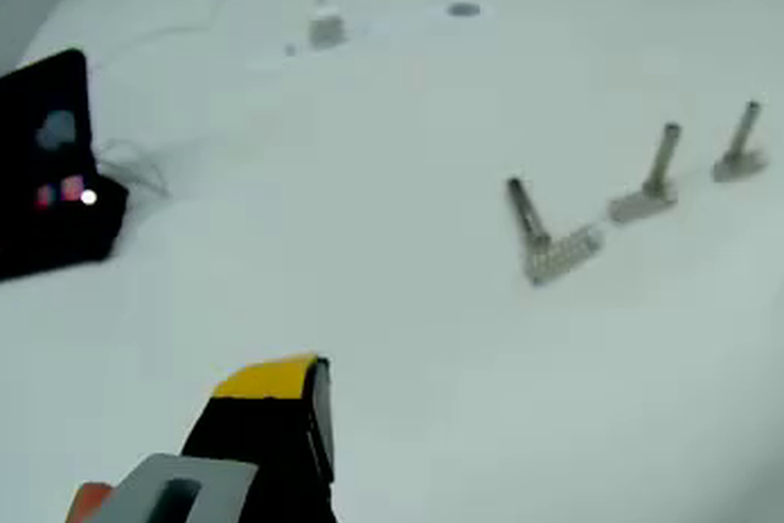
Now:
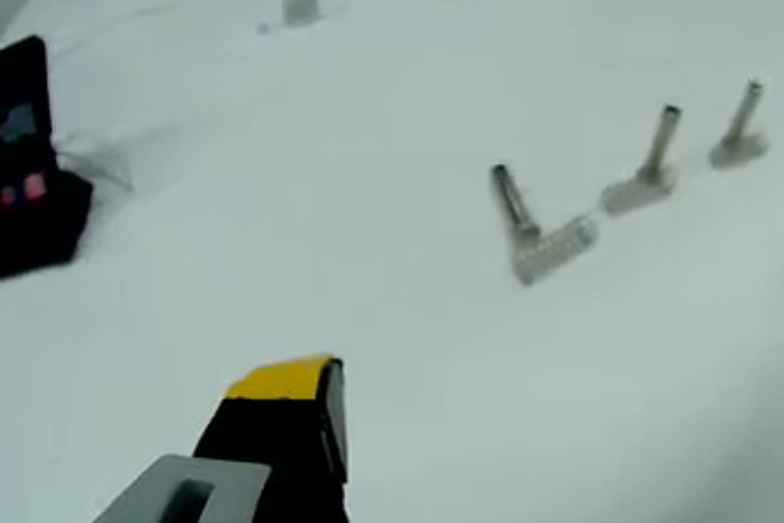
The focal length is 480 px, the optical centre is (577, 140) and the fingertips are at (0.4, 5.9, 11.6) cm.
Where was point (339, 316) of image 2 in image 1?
[356, 318]
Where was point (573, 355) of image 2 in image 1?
[579, 352]
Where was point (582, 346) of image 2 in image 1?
[587, 344]
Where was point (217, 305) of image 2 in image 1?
[239, 306]
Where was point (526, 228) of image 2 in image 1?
[538, 236]
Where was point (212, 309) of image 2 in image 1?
[235, 310]
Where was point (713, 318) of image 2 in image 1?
[711, 320]
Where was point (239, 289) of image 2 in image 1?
[261, 292]
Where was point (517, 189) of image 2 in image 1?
[530, 200]
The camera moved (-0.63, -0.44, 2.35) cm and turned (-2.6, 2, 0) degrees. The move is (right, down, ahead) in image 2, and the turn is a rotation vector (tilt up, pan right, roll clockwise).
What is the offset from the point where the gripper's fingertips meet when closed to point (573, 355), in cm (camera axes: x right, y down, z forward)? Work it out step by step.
Same point in image 1: (579, 352)
Lens distortion: small
Corrected for the turn = (579, 352) rotated by (2.6, -2, 0) degrees = (562, 327)
Parallax in y = 327 - 355 = -28 px
Pixels from centre = 327 - 140 = 187 px
Depth = (focal length · move down - pixels from centre · move ahead) / parallax = (480 · (-0.44) - 187 · 2.35) / (-28) = (-211.2 - 439.45) / (-28) = -650.65 / (-28) = 23.2 cm
Right of the camera ≈ -0.2 cm
Down from the camera ≈ 11.2 cm
From the fingertips = (right, down, depth) - fingertips = (-0.2, 11.2, 23.2) - (0.4, 5.9, 11.6) = (-0.6, 5.3, 11.6) cm
Between the fingers? no
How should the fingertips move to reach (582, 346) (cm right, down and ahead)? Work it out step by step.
Same point in image 1: (587, 344)
Lens distortion: small
Corrected for the turn = (587, 344) rotated by (2.6, -2, 0) degrees = (570, 319)
Parallax in y = 319 - 346 = -27 px
Pixels from centre = 319 - 140 = 179 px
Depth = (focal length · move down - pixels from centre · move ahead) / parallax = (480 · (-0.44) - 179 · 2.35) / (-27) = (-211.2 - 420.65) / (-27) = -631.85 / (-27) = 23.4 cm
Right of the camera ≈ 0.2 cm
Down from the camera ≈ 10.7 cm
From the fingertips = (right, down, depth) - fingertips = (0.2, 10.7, 23.4) - (0.4, 5.9, 11.6) = (-0.2, 4.8, 11.8) cm
Between the fingers? no
